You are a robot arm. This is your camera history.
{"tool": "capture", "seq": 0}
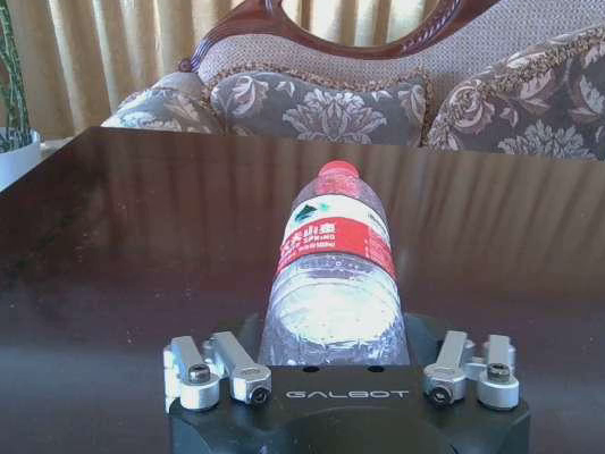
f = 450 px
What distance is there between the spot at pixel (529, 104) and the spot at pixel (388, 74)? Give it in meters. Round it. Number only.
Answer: 0.4
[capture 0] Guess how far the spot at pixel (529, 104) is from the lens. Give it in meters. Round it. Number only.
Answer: 1.3
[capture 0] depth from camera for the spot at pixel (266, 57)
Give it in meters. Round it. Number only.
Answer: 1.5
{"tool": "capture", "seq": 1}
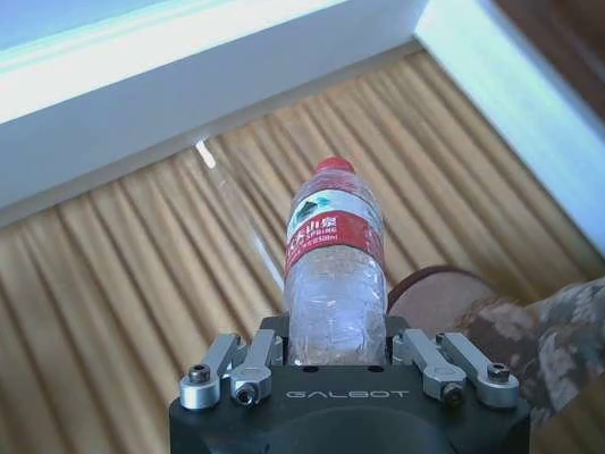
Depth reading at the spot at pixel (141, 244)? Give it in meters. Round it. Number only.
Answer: 2.3
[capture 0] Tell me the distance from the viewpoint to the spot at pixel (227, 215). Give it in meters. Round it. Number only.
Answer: 0.4
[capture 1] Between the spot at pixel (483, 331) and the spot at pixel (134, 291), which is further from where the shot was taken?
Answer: spot at pixel (134, 291)
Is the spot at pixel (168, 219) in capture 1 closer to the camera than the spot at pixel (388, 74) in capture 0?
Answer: No
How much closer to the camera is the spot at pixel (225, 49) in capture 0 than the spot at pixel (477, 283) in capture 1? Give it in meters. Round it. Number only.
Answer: 0.3
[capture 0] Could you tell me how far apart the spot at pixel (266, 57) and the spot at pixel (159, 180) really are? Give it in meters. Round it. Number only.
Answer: 1.2
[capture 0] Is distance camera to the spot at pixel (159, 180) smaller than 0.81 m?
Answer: Yes
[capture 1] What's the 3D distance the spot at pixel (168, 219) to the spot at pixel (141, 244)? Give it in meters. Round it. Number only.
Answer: 0.2
